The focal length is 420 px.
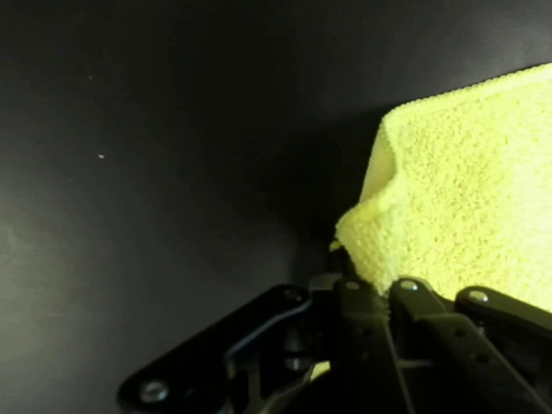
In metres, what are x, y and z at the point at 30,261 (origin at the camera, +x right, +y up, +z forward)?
(-0.097, -0.022, 0.168)

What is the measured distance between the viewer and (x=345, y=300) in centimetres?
11.8

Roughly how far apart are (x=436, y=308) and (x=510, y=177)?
8.1 cm

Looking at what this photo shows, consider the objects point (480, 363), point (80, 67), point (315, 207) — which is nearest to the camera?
point (480, 363)

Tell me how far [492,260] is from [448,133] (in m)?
0.055

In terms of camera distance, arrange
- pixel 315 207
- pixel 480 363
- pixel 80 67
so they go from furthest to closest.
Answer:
pixel 315 207 → pixel 80 67 → pixel 480 363

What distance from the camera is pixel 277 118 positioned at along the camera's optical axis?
0.163 meters

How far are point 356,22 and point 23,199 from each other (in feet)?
0.465

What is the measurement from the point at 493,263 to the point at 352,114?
8.3cm

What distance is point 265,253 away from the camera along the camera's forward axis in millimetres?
177

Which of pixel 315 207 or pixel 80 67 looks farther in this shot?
pixel 315 207

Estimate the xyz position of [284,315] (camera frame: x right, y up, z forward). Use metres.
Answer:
(0.002, -0.029, 0.111)

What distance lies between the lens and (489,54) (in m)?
0.166

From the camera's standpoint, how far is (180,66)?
15.4cm

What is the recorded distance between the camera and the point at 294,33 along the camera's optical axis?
0.509 feet

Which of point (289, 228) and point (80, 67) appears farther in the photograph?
point (289, 228)

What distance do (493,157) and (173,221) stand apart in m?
0.128

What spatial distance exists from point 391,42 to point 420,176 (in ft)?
0.171

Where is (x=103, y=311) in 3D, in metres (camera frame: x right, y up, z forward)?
(-0.072, -0.044, 0.177)

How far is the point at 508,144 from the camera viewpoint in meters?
0.163

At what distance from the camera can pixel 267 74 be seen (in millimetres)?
158

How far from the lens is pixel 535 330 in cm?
10.5

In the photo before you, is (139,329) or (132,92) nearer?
(132,92)
